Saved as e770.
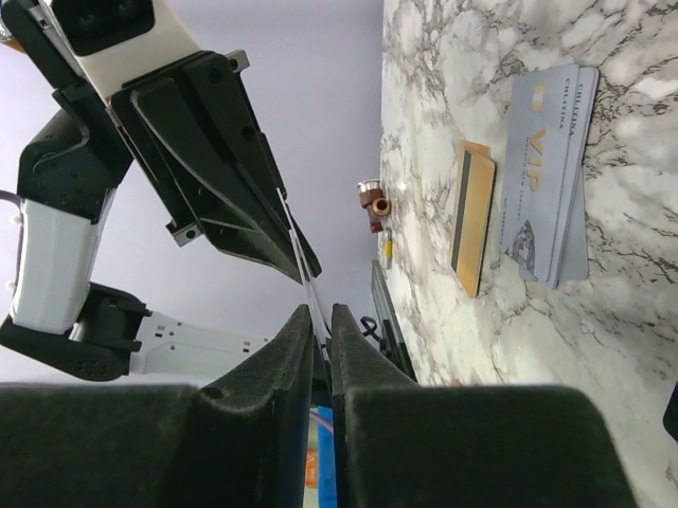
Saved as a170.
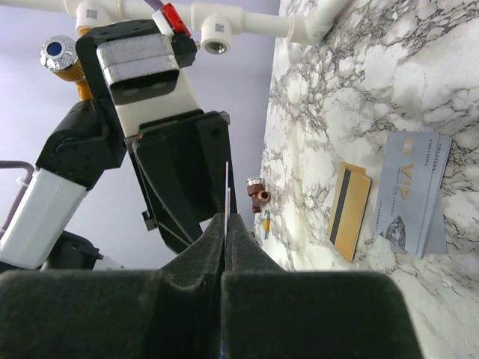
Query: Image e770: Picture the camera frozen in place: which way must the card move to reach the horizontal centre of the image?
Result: Left.
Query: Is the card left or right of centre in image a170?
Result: Right.
